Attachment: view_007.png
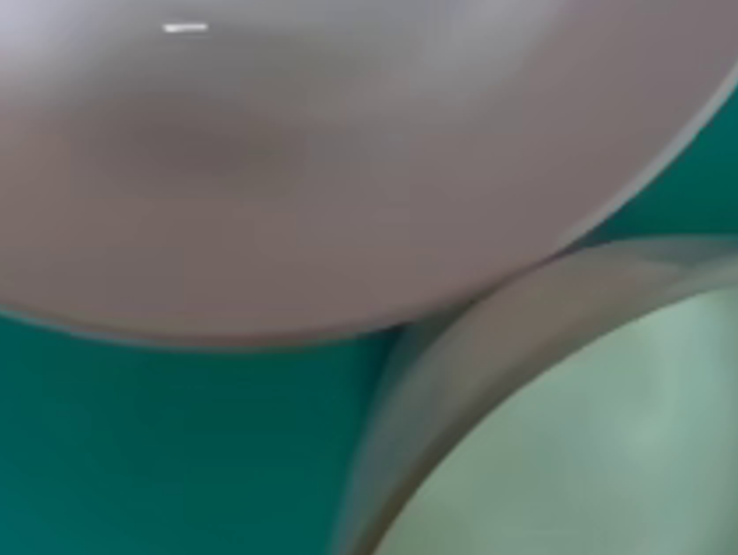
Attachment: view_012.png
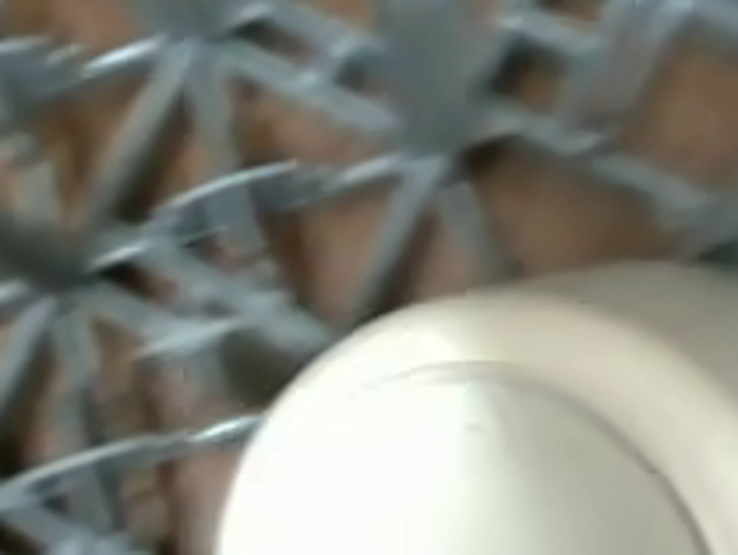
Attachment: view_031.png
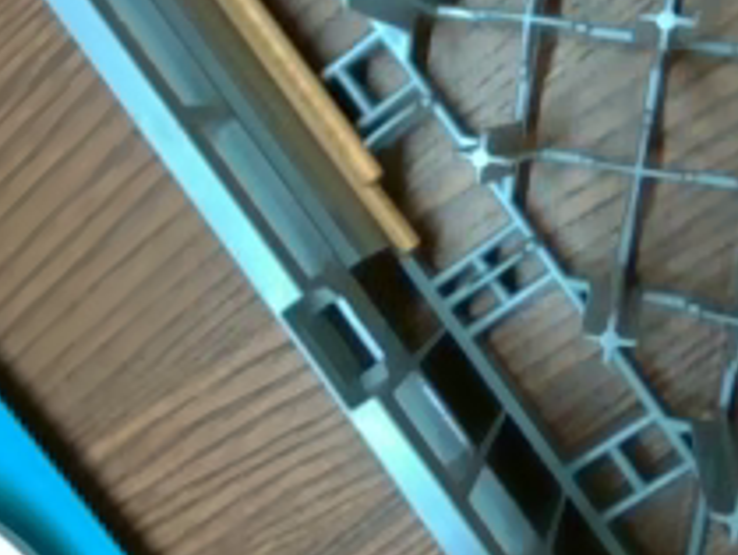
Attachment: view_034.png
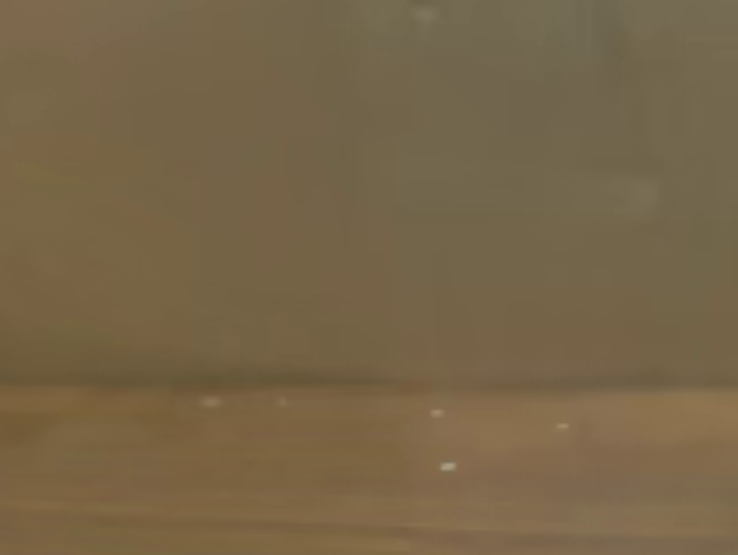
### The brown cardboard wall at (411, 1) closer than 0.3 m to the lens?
No

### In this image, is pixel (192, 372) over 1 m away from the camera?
No

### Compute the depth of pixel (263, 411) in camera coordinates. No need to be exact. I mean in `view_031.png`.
Depth: 0.39 m.

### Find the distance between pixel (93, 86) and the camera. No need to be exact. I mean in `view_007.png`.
Looks like 0.14 m.

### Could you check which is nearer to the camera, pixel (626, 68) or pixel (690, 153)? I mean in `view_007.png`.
The nearer one is pixel (626, 68).

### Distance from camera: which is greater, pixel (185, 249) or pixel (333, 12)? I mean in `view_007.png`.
I'd go with pixel (333, 12).

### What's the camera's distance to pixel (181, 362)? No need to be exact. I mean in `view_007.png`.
It's roughly 0.16 m from the lens.

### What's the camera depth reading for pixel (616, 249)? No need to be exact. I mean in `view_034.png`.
I'd estimate 0.62 m.

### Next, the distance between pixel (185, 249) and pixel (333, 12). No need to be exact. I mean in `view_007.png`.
Around 0.04 m, point to point.

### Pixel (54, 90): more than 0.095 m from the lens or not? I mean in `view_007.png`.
Yes

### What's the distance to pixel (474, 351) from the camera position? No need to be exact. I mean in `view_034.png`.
Close to 0.68 m.

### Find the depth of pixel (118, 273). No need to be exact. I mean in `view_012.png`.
0.22 m or so.

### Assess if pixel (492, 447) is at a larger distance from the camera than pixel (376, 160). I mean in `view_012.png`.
No

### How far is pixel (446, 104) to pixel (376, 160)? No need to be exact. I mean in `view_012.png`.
Best guess: 0.03 m.

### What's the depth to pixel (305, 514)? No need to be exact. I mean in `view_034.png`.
Close to 0.58 m.

